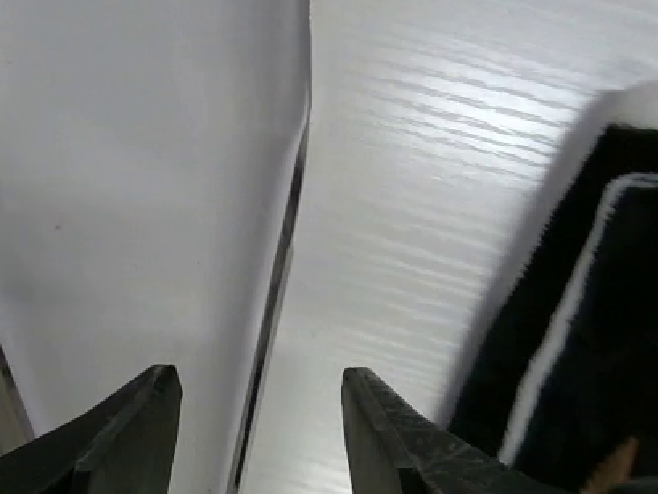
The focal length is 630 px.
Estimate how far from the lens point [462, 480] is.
The camera sees point [462, 480] at a depth of 8 cm.
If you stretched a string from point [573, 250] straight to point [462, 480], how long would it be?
As the crow flies, point [573, 250] to point [462, 480] is 12 cm.
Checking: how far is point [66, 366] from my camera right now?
Relative to the camera, point [66, 366] sits at a depth of 19 cm.
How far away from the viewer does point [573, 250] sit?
From the lens, point [573, 250] is about 18 cm away.
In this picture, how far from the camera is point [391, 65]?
From the viewpoint of this photo, point [391, 65] is 19 cm away.
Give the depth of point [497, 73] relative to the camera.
Point [497, 73] lies at roughly 19 cm from the camera.
